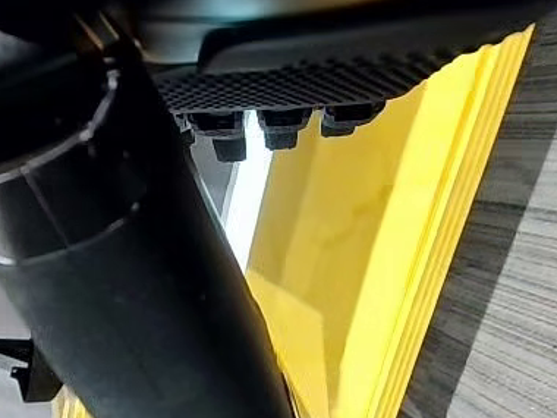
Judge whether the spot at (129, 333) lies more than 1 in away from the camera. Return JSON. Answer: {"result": true}
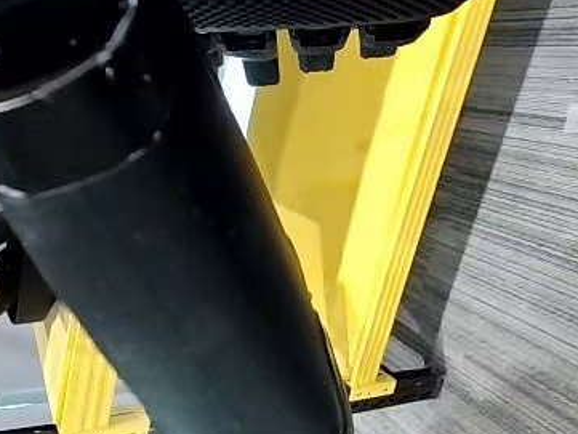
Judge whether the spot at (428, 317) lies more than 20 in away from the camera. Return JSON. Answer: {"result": true}
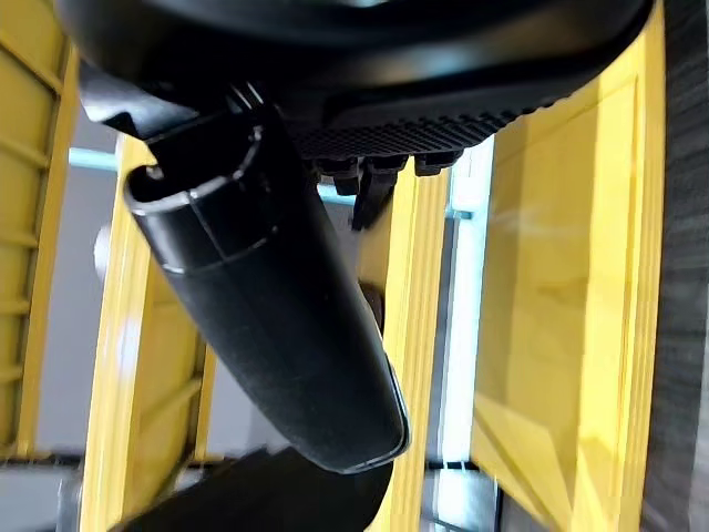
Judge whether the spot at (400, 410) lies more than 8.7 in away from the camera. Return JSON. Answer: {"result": false}
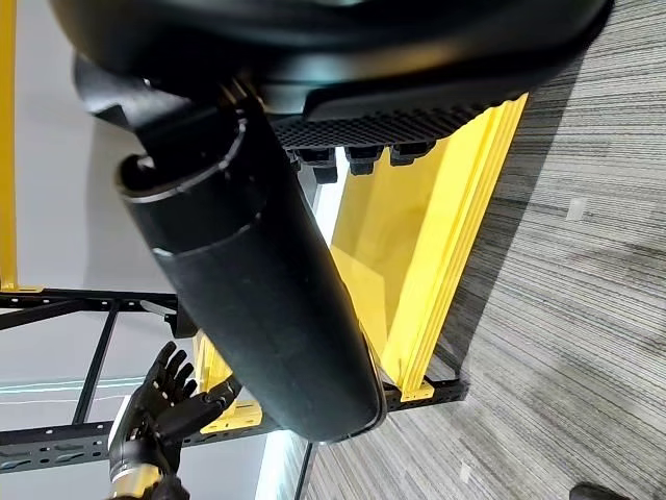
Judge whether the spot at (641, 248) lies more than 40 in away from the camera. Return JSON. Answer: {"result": false}
